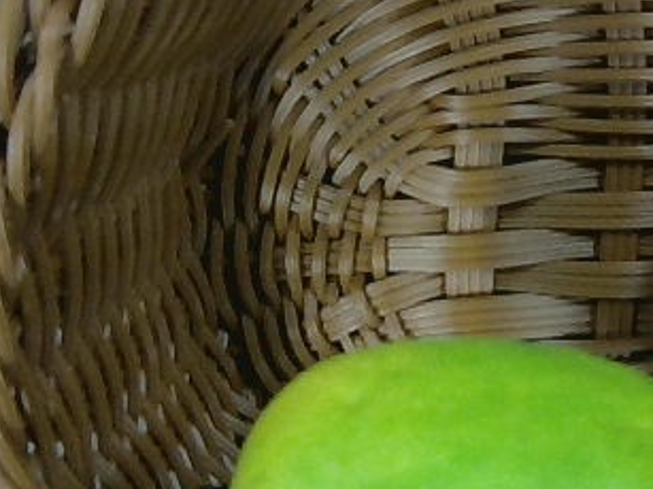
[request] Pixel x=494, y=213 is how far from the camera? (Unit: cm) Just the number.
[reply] 21.7
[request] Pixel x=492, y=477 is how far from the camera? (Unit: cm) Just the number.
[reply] 12.8
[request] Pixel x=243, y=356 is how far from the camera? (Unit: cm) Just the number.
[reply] 23.2
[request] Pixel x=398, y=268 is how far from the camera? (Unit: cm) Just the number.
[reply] 22.3
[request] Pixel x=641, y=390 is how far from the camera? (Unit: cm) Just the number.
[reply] 14.3
